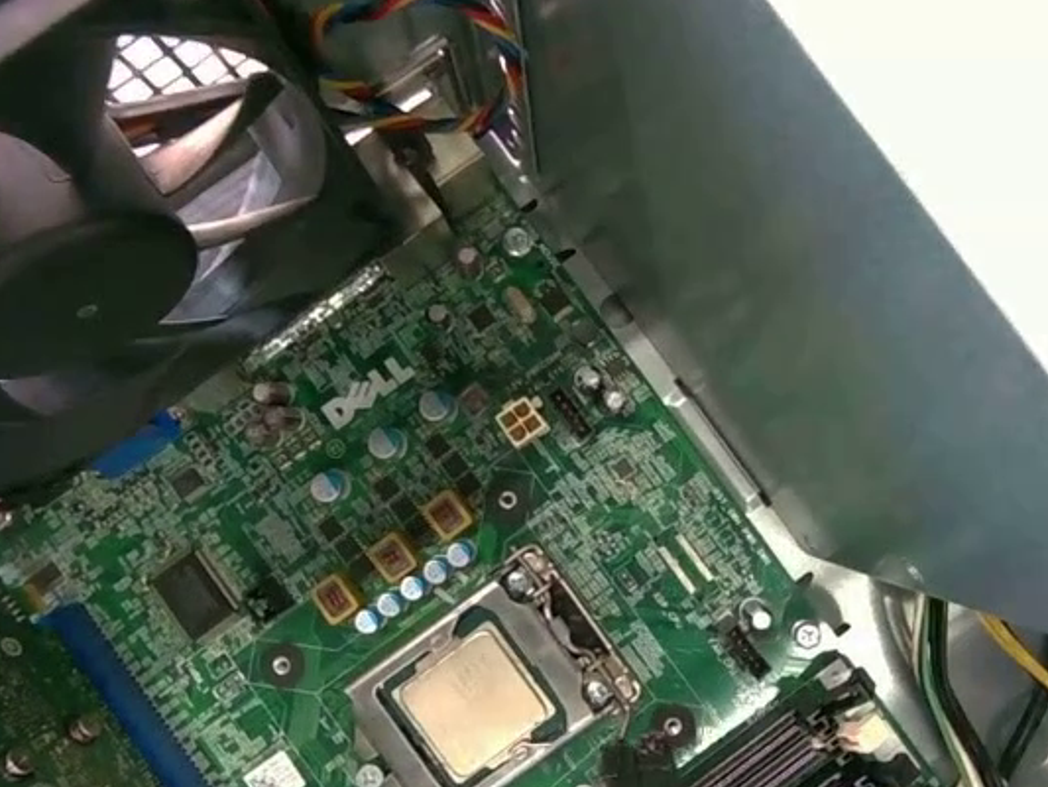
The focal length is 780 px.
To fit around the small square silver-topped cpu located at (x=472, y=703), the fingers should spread 34 mm.
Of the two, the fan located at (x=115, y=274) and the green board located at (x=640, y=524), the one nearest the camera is the fan.
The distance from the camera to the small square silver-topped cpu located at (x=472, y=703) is 203 mm.
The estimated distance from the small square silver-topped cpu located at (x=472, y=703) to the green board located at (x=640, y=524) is 64 mm.
